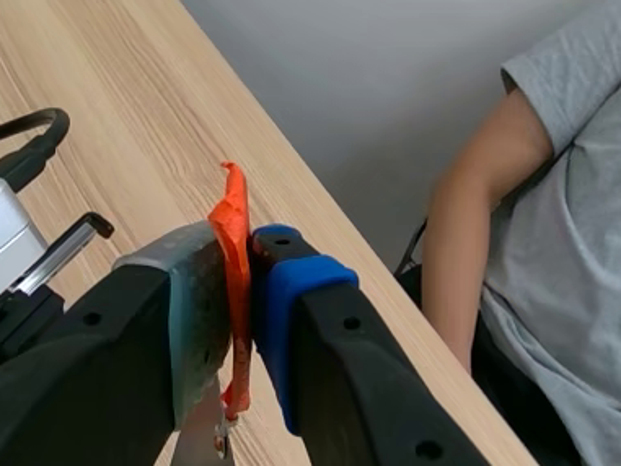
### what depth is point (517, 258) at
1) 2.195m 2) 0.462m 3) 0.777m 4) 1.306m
3)

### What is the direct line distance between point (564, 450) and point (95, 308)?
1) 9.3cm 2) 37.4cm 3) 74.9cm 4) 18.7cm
3)

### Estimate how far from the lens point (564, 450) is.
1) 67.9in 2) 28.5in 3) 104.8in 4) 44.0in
2)

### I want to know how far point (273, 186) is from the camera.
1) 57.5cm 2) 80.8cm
1)

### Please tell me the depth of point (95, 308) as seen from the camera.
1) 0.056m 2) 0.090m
2)

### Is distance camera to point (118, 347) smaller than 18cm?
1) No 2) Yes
2)

